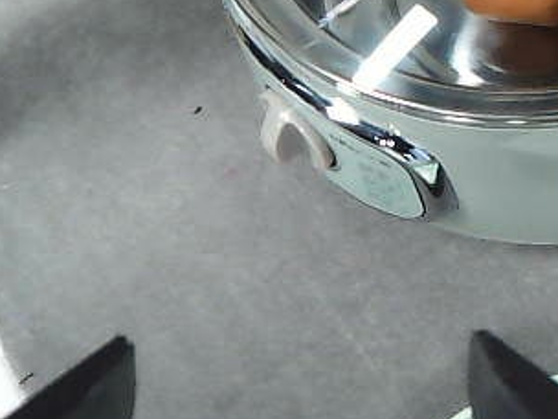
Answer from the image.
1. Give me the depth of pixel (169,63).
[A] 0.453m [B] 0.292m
[A]
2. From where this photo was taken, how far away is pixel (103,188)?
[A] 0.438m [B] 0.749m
[A]
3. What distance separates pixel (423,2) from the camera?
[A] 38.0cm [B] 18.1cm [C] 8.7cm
[A]
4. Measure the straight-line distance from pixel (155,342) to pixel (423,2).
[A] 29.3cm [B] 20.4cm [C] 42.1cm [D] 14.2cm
[B]
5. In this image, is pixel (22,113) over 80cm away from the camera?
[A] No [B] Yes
[A]
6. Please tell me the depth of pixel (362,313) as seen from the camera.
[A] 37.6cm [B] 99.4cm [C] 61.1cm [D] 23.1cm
[A]
